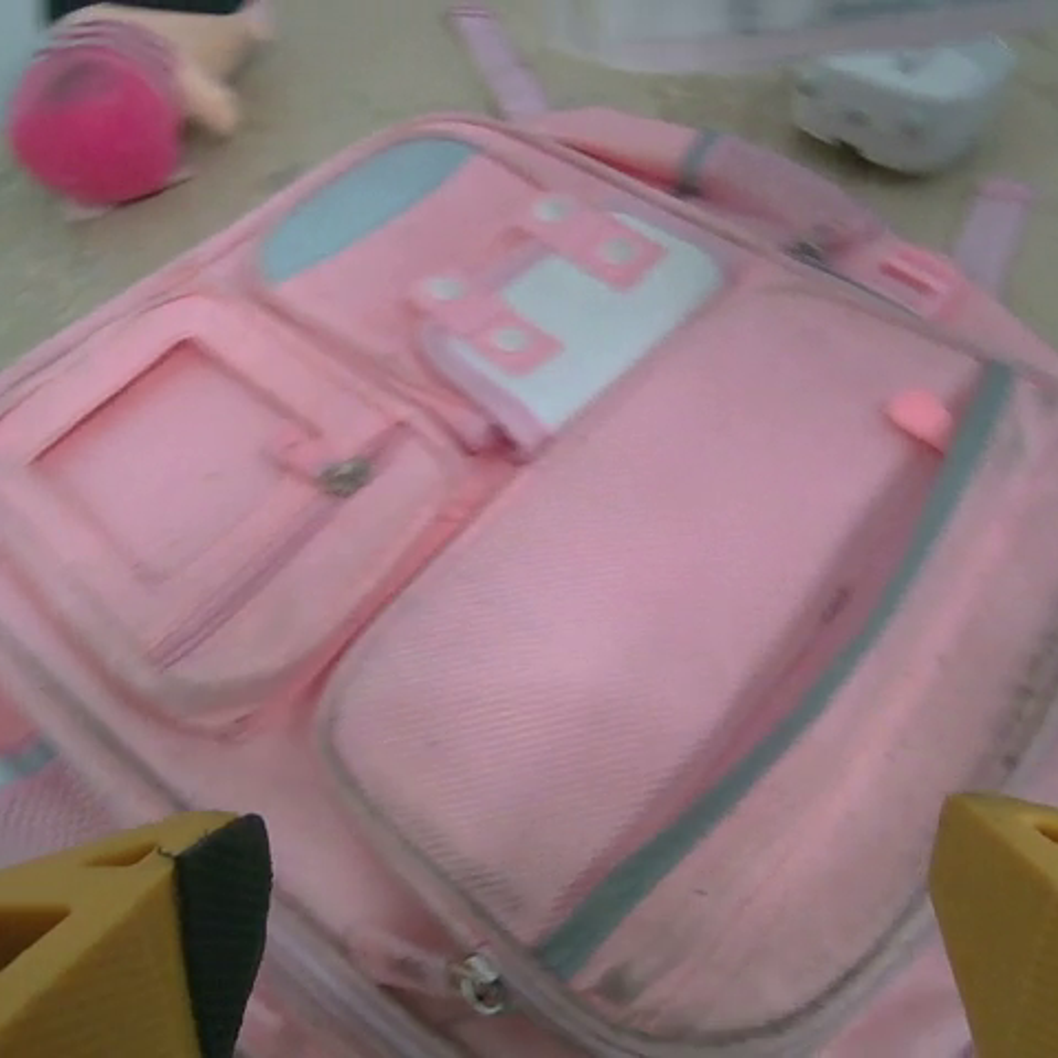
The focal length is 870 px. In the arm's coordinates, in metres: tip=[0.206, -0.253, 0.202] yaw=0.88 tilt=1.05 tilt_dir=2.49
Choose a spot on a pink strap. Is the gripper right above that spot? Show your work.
Pink strap: at (990, 236)
Going straight down, the gripper lands at: (626, 971)
Error right in the image ≈ 0.179 m
Error up in the image ≈ 0.325 m
Image right, in the arm's axes = (cos(yaw), sin(yaw)) = (cos(0.88), sin(0.88)) = (0.637, 0.771)
Image up, in the arm's axes = (-sin(yaw), cos(yaw)) = (-0.771, 0.637)
Move = error right × image right + error up × image up = 0.179 × (0.637, 0.771) + 0.325 × (-0.771, 0.637) = (-0.137, 0.345) m
Target = tip + move = (0.206, -0.253) + (-0.137, 0.345) = (0.069, 0.092) m
Length of the move = √((-0.137)² + 0.345²) = 0.371 m
Lined up (within 0.02 m)? 0.371 ≥ 0.02, so no
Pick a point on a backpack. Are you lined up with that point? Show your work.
Backpack: at (565, 523)
Going straight down, the gripper lands at: (626, 971)
Error right in the image ≈ -0.015 m
Error up in the image ≈ 0.115 m
Image right, in the arm's axes = (cos(yaw), sin(yaw)) = (cos(0.88), sin(0.88)) = (0.637, 0.771)
Image up, in the arm's axes = (-sin(yaw), cos(yaw)) = (-0.771, 0.637)
Move = error right × image right + error up × image up = -0.015 × (0.637, 0.771) + 0.115 × (-0.771, 0.637) = (-0.098, 0.062) m
Target = tip + move = (0.206, -0.253) + (-0.098, 0.062) = (0.108, -0.191) m
Length of the move = √((-0.098)² + 0.062²) = 0.116 m
Lined up (within 0.02 m)? 0.116 ≥ 0.02, so no
